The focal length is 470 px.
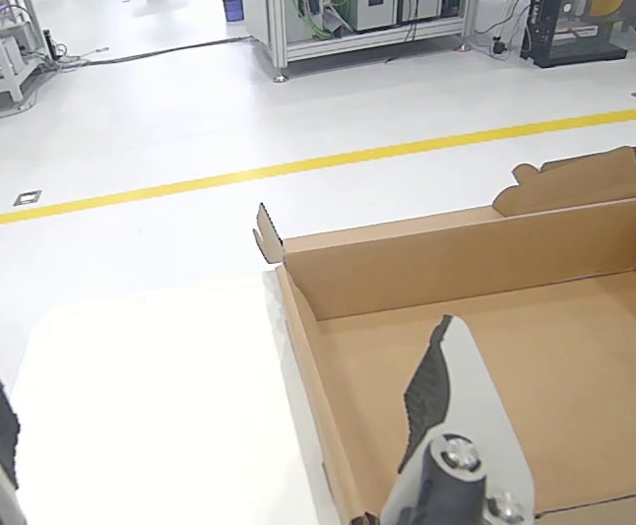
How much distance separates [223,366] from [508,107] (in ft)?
8.008

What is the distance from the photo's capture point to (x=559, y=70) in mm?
2848

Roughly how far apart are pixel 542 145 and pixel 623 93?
72.7cm

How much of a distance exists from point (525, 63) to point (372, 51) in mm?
871

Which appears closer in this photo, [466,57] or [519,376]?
[519,376]

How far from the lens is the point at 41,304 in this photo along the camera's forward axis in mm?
1438

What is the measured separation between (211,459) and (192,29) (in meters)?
4.548

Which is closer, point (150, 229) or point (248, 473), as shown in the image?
point (248, 473)

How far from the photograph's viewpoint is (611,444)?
0.336 m

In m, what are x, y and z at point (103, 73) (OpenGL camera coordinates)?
(-1.590, 1.459, -3.385)

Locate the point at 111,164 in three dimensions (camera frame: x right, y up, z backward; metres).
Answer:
(-1.020, 0.509, -2.250)

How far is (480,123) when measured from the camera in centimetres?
238.2

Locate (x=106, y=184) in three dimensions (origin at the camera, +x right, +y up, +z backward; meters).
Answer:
(-0.975, 0.377, -2.092)

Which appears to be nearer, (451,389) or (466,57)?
(451,389)

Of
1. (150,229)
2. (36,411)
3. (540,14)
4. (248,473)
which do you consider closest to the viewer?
(248,473)

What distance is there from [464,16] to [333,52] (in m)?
0.820

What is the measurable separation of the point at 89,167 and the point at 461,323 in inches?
97.01

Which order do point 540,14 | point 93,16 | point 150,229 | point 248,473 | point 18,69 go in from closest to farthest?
point 248,473 → point 150,229 → point 540,14 → point 18,69 → point 93,16

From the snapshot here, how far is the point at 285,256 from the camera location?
0.406m

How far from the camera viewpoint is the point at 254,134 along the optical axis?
2412 millimetres

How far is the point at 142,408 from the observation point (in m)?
0.345

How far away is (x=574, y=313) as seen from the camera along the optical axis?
434 mm

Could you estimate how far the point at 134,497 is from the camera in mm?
289
